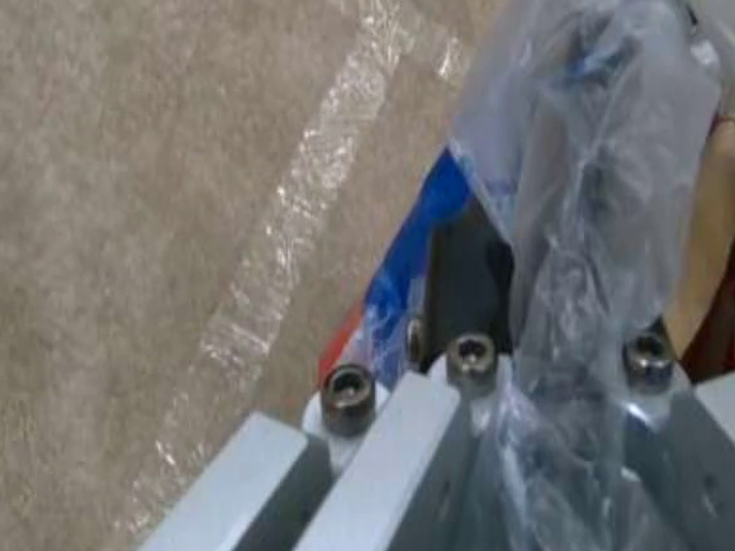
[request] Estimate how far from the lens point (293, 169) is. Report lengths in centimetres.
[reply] 49.4cm
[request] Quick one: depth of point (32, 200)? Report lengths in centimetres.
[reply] 44.9cm
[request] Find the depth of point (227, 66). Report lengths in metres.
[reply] 0.514m
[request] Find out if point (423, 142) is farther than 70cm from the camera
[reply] no
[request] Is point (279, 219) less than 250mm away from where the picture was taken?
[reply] no
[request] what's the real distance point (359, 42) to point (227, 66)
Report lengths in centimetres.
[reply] 11.4cm
